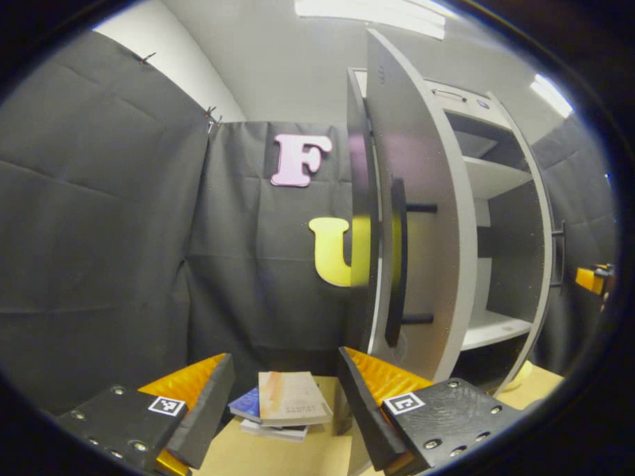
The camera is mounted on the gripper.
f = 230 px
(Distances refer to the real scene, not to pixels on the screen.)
<question>need distance point x=263, y=97 to point x=258, y=103
A rough figure will do.</question>
<answer>14 cm</answer>
<question>Which of point x=263, y=97 and point x=380, y=109 is at the greater distance from the camera?</question>
<answer>Point x=263, y=97</answer>
<question>Distance from camera to point x=293, y=286: does it exceed 200 cm?</question>
<answer>No</answer>
<question>Point x=258, y=103 — depth? A rough figure will do.</question>
<answer>235 cm</answer>
<question>How far is point x=302, y=250 from me, looking through this camera? A rough figure will do.</question>
<answer>95 cm</answer>
<question>Tell me the distance from the viewpoint to point x=170, y=304. A rough figure will do.</question>
<answer>73 cm</answer>
<question>Quick one: depth of point x=96, y=188? A rough figure will do.</question>
<answer>40 cm</answer>
